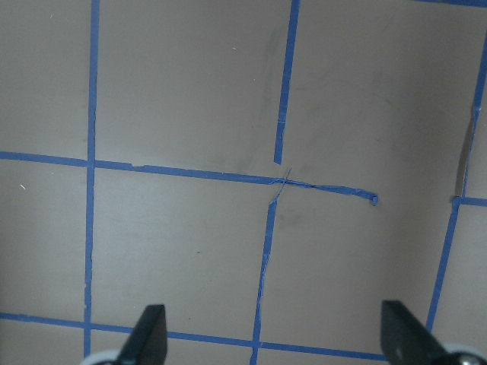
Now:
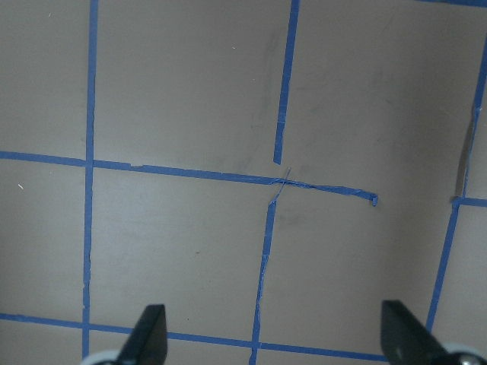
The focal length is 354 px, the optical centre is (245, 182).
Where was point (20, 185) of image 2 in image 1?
[22, 186]
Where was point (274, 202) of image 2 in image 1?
[274, 202]
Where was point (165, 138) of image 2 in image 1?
[166, 138]
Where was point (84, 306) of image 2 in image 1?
[85, 306]
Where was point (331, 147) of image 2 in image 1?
[331, 147]
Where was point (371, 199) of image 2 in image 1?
[371, 199]
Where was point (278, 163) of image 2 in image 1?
[279, 162]
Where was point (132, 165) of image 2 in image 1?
[133, 165]
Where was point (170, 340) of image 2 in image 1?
[170, 339]
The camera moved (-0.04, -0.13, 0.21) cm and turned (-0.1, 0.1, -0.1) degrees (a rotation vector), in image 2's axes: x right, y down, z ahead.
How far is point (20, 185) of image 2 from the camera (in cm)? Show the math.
Same point in image 1: (22, 186)
Lens distortion: small
With the camera's turn undone = (22, 186) rotated by (0.1, -0.1, 0.1) degrees = (21, 185)
Disparity in x = 21 - 20 = 1 px, too small to triangulate
Estimated depth ≈ 47.7 cm
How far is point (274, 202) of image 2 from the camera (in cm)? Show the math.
Same point in image 1: (274, 202)
Lens distortion: small
With the camera's turn undone = (274, 202) rotated by (0.1, -0.1, 0.1) degrees = (273, 201)
Disparity in x = 273 - 274 = -1 px, too small to triangulate
Estimated depth ≈ 46.9 cm
